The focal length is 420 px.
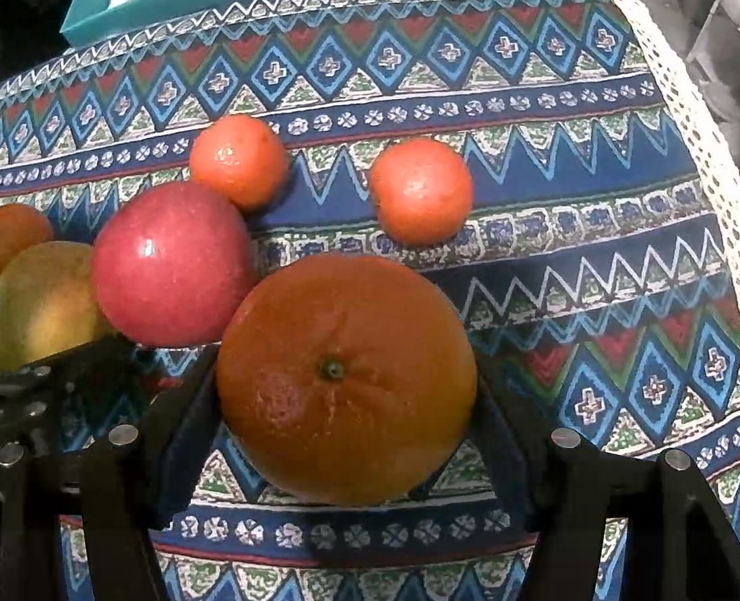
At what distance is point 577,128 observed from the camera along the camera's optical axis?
19.3 centimetres

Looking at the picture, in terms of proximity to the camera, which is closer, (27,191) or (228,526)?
(228,526)

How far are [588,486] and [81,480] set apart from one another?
9.2 cm

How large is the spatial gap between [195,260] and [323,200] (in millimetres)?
86

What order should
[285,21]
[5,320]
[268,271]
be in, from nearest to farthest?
[5,320]
[268,271]
[285,21]

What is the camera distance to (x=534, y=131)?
198 mm

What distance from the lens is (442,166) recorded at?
0.157m

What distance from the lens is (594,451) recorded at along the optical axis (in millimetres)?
72

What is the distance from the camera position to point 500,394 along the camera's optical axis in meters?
0.092

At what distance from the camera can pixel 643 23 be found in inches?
7.42

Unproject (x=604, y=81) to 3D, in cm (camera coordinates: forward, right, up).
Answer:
(19.4, 14.3, 12.4)

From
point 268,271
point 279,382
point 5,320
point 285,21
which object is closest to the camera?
point 279,382

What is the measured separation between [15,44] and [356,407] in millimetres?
757

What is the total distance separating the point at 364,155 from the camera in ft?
0.679

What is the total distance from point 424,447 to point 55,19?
769mm

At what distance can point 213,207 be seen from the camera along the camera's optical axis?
0.140m

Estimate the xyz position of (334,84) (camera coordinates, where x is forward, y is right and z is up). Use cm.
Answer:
(21.6, -1.9, 12.4)

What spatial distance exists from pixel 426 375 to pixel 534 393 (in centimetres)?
10.2

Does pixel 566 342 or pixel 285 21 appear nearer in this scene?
pixel 566 342

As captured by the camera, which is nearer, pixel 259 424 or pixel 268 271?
pixel 259 424

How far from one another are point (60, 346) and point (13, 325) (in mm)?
24

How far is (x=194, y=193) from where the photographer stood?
0.456 feet

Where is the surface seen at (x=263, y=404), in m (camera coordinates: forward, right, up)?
(0.084, -0.022, -0.022)
